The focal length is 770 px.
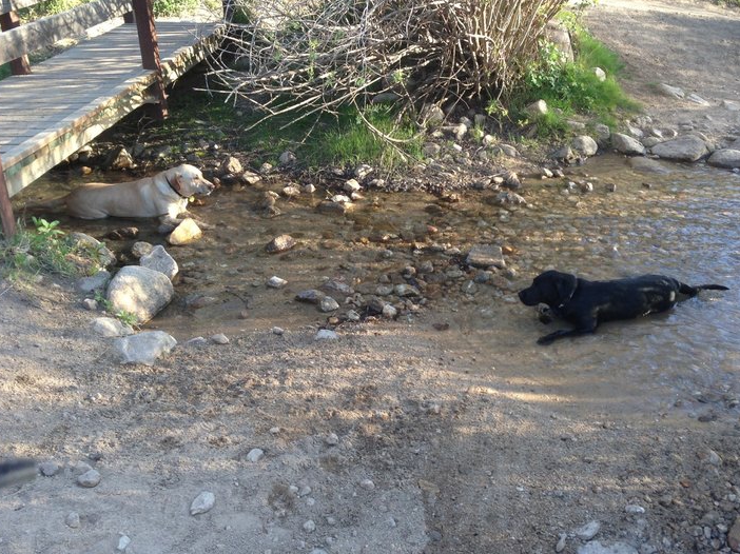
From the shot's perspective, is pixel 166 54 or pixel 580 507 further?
pixel 166 54

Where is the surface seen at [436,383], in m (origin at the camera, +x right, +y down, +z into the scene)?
(0.43, 0.68, 4.95)

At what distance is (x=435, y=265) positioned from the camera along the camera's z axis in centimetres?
678

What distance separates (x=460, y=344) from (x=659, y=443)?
64.0 inches

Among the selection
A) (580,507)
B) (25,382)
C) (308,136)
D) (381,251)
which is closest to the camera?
(580,507)

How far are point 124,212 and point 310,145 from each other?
2.41 meters

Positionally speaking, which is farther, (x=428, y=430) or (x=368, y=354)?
(x=368, y=354)

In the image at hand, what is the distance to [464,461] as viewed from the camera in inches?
167

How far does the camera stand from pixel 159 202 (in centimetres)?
788

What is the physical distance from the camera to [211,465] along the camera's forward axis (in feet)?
13.7

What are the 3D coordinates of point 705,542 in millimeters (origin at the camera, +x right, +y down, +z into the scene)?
(1579, 1252, 3626)

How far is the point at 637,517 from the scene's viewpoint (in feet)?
12.5

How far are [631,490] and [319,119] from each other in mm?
6825

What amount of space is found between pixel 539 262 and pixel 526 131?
3.15 metres

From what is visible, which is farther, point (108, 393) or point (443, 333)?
point (443, 333)

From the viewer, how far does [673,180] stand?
8577mm

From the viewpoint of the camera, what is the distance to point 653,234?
7.27m

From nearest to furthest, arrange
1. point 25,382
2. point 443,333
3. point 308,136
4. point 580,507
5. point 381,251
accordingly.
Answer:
point 580,507 → point 25,382 → point 443,333 → point 381,251 → point 308,136

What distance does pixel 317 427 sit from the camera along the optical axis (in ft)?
14.8

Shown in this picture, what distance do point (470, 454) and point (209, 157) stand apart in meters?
6.13

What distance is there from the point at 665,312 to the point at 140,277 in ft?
13.4

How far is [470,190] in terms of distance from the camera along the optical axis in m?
8.44

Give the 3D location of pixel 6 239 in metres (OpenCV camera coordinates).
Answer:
(-2.78, -0.29, 6.01)
